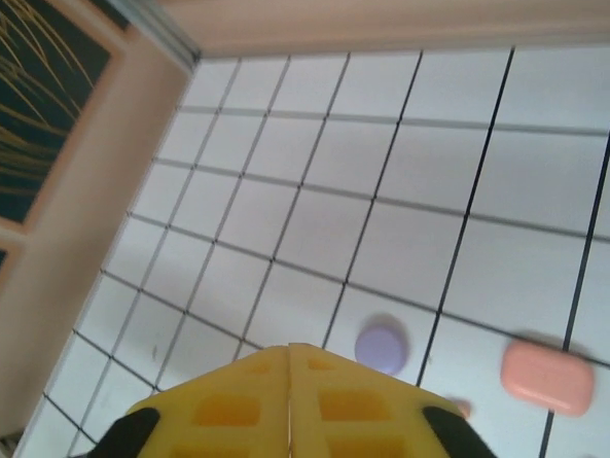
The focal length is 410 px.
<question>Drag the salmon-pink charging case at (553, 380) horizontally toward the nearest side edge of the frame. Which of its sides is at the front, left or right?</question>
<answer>Right</answer>
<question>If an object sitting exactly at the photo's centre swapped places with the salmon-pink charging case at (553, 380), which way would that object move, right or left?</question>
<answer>Right</answer>
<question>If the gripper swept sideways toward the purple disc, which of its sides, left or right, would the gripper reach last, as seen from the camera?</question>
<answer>Right</answer>
